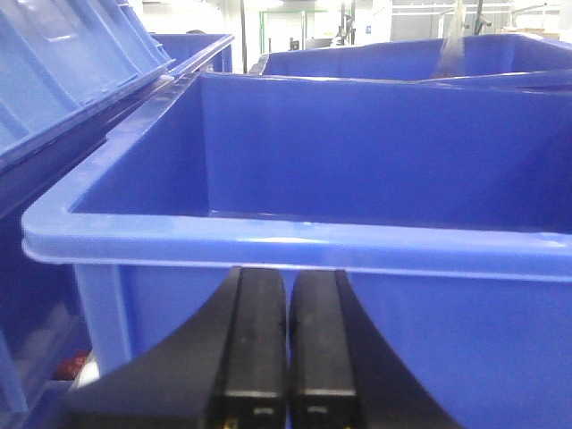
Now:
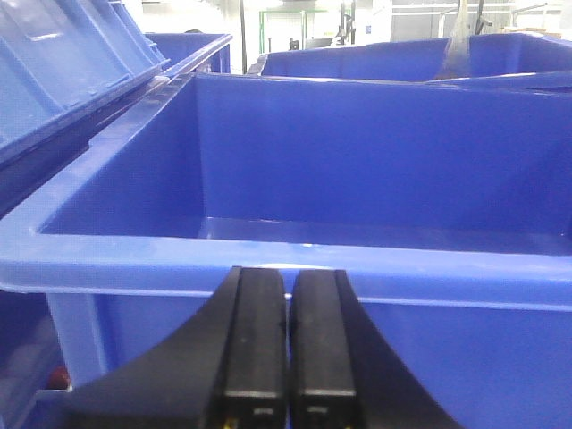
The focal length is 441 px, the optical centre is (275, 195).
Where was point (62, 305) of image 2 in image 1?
[88, 275]
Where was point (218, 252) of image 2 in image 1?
[229, 228]
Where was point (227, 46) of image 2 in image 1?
[229, 46]
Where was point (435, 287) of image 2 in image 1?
[419, 258]
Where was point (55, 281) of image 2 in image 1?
[87, 253]
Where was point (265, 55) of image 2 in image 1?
[267, 55]
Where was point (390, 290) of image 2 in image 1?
[379, 261]
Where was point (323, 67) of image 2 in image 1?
[323, 67]
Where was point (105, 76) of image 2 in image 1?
[116, 75]
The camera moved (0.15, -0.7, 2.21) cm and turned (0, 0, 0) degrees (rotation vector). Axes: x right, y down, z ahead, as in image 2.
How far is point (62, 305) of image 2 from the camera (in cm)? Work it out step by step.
In image 1: (88, 275)
Lens distortion: small
Corrected for the turn = (88, 275) rotated by (0, 0, 0) degrees = (88, 275)
Parallax in y = 275 - 305 = -30 px
Pixels from centre = 275 - 195 = 80 px
Depth = (focal length × move down - pixels from centre × move ahead) / parallax = (441 × (-0.7) - 80 × 2.21) / (-30) = (-308.7 - 176.8) / (-30) = -485.5 / (-30) = 16.2 cm
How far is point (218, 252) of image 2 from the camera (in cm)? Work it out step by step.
In image 1: (229, 228)
Lens distortion: small
Corrected for the turn = (229, 228) rotated by (0, 0, 0) degrees = (229, 228)
Parallax in y = 228 - 252 = -24 px
Pixels from centre = 228 - 195 = 33 px
Depth = (focal length × move down - pixels from centre × move ahead) / parallax = (441 × (-0.7) - 33 × 2.21) / (-24) = (-308.7 - 72.93) / (-24) = -381.63 / (-24) = 15.9 cm
